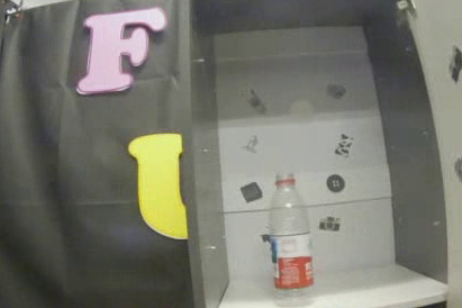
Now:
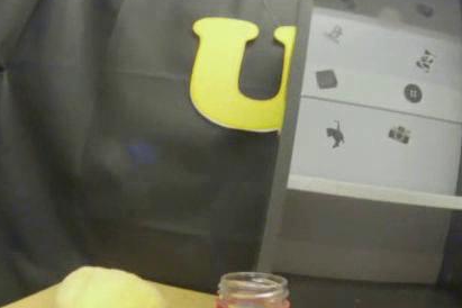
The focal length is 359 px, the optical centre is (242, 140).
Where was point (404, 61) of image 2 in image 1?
[322, 152]
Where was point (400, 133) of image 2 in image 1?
[330, 222]
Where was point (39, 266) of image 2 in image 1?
out of view
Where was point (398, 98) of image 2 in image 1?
[322, 191]
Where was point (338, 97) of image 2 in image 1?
[265, 205]
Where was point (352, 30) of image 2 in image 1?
[267, 135]
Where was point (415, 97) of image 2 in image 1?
[338, 186]
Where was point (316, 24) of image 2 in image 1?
[227, 138]
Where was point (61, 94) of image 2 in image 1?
[32, 228]
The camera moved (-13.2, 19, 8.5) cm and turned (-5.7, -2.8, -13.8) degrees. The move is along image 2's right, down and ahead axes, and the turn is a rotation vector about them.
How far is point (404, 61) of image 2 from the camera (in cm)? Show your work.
Same point in image 1: (322, 152)
Lens distortion: too large to triangulate
Estimated depth: about 68.2 cm
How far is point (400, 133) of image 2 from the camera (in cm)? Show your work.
Same point in image 1: (330, 222)
Lens distortion: too large to triangulate
Estimated depth: about 66.4 cm
